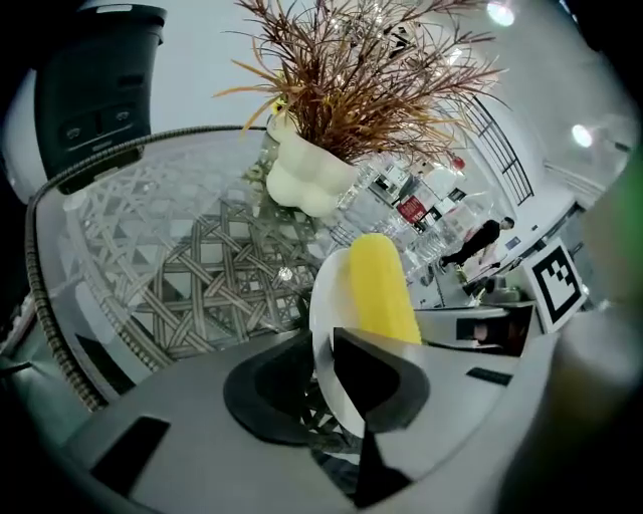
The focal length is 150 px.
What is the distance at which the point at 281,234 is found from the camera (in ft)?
0.552

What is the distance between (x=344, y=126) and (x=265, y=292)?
15.6 cm

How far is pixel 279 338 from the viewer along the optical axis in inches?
3.18

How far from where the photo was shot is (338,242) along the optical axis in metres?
0.218

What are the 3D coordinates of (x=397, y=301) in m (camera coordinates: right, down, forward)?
(0.066, 0.040, 0.125)

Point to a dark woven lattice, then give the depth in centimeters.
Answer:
[192,272], 9.5 centimeters

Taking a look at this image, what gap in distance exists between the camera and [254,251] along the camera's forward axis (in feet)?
0.449

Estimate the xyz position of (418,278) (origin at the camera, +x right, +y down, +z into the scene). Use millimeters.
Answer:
(208, 47, 300)

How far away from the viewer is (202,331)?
7.9 cm

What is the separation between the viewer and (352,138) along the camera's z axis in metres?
0.117

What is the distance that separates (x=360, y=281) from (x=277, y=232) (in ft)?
0.341

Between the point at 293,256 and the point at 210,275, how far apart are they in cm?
8.3

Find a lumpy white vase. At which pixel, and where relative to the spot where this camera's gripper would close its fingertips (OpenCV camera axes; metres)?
[305,181], offset (-0.027, -0.134, 0.040)

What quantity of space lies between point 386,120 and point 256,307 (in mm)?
186

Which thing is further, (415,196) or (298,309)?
(415,196)

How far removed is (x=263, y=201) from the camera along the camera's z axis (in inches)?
7.13

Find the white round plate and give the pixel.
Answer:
(324, 301)

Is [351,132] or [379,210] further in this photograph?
[379,210]

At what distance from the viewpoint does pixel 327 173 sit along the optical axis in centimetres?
14.3

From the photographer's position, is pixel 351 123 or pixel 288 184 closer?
pixel 351 123
